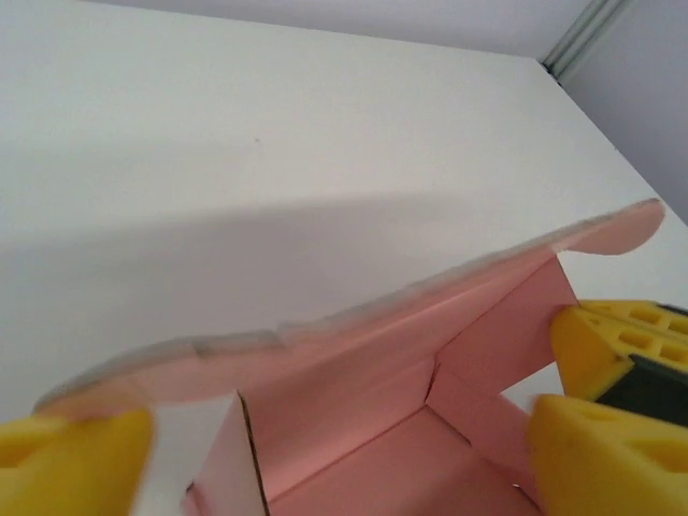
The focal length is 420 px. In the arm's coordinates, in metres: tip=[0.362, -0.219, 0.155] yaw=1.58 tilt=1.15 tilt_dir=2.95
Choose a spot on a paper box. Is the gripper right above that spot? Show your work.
Paper box: at (373, 411)
Spot straight below the gripper: (227, 501)
Offset right in the image ≈ 0.066 m
Offset up in the image ≈ 0.043 m
Image right, in the arm's axes = (cos(yaw), sin(yaw)) = (cos(1.58), sin(1.58)) = (-0.009, 1.000)
Image up, in the arm's axes = (-sin(yaw), cos(yaw)) = (-1.000, -0.009)
Move = offset right × image right + offset up × image up = 0.066 × (-0.009, 1.000) + 0.043 × (-1.000, -0.009) = (-0.044, 0.066) m
Goal = tip + move = (0.362, -0.219) + (-0.044, 0.066) = (0.318, -0.153) m
Length of the move = √((-0.044)² + 0.066²) = 0.079 m
Lined up (within 0.02 m)? 0.079 ≥ 0.02, so no
